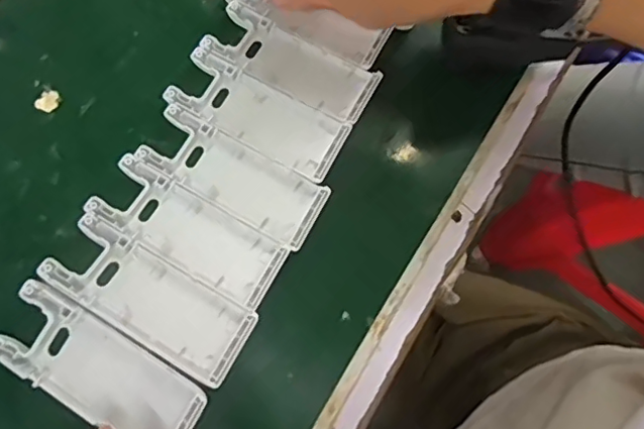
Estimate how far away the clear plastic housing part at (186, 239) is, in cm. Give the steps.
Edges: (89, 198), (261, 302)
True size ≈ 10.7 cm
Size in the image = sqrt((261 - 89)^2 + (302 - 198)^2) = 201 px
Focal length ≈ 560 px
Distance = focal length * true size / size in the image = 560 * 10.7 / 201 = 29.8 cm
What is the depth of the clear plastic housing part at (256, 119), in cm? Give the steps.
Edges: (192, 53), (345, 141)
True size ≈ 10.3 cm
Size in the image = sqrt((345 - 192)^2 + (141 - 53)^2) = 177 px
Distance = focal length * true size / size in the image = 560 * 10.3 / 177 = 32.6 cm
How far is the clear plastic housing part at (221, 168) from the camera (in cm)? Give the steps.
Edges: (164, 111), (323, 207)
True size ≈ 10.4 cm
Size in the image = sqrt((323 - 164)^2 + (207 - 111)^2) = 186 px
Distance = focal length * true size / size in the image = 560 * 10.4 / 186 = 31.3 cm
